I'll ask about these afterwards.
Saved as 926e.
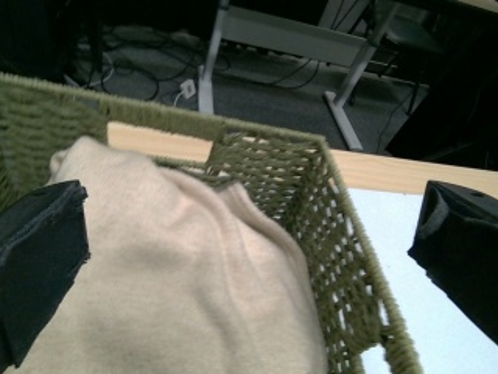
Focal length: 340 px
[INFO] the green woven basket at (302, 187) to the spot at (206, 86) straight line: 55.3 inches
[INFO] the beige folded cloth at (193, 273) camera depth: 7.7 inches
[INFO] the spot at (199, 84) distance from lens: 62.7 inches
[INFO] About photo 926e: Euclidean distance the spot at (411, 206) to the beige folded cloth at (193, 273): 13.3 inches
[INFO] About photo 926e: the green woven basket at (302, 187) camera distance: 11.4 inches
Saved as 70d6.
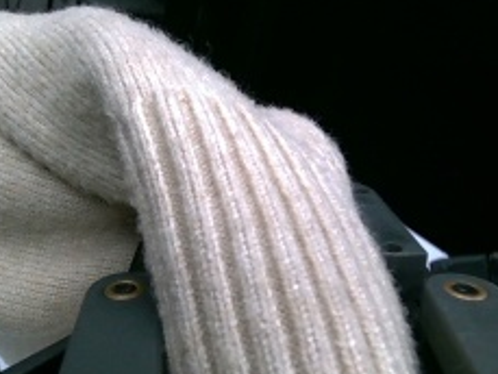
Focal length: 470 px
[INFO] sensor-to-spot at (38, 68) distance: 3.4 inches
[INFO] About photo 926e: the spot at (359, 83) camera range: 86.7 inches
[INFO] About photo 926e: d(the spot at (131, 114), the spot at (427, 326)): 12.4 inches
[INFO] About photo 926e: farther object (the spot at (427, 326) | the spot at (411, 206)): the spot at (411, 206)
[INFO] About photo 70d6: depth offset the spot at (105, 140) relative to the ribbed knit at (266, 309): 0.8 inches
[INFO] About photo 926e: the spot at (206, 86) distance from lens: 62.5 inches
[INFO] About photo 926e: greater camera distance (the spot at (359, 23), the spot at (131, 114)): the spot at (359, 23)
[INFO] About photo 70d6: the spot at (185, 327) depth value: 2.5 inches
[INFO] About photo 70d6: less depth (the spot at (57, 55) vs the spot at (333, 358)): the spot at (333, 358)
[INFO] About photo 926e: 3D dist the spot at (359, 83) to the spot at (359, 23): 14.9 inches
